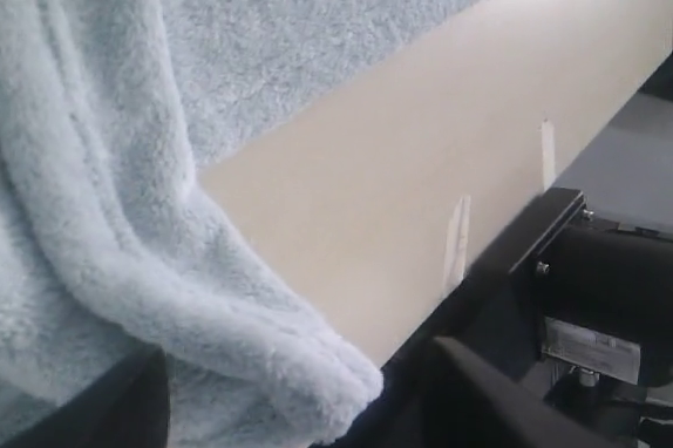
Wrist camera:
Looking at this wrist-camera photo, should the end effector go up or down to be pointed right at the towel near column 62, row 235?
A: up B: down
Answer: A
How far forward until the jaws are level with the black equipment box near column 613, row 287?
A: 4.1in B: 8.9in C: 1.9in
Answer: B
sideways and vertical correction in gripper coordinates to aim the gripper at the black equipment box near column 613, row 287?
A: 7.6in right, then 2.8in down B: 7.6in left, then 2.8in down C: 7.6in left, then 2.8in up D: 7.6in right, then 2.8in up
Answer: A
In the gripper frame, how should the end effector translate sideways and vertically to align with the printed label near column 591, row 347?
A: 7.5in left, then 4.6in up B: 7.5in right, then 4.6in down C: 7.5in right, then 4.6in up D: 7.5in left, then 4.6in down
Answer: B
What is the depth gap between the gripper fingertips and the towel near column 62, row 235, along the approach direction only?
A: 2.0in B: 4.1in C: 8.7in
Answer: A
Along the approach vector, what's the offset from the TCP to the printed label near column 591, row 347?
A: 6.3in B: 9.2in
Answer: B
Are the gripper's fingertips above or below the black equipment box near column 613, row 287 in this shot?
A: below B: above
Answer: A
